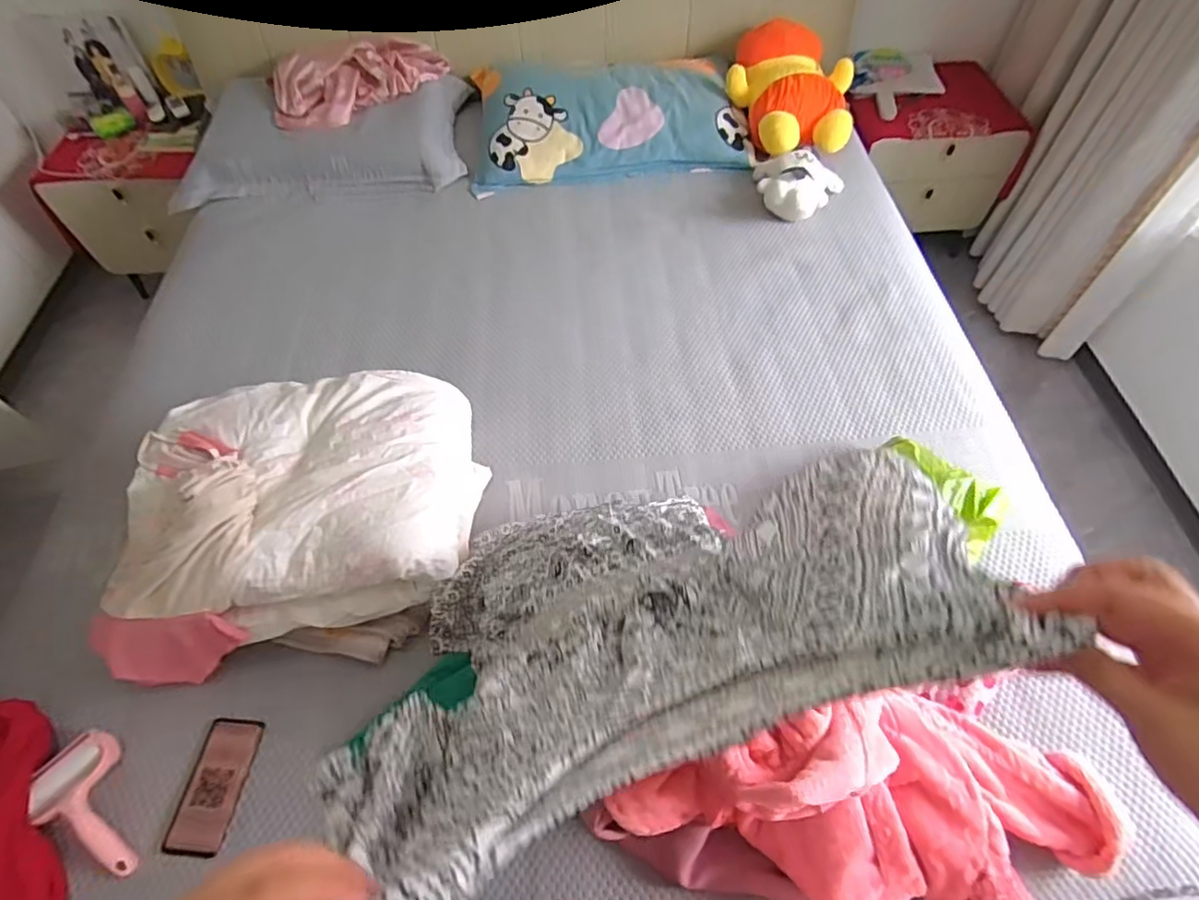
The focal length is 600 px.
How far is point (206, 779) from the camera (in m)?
0.811
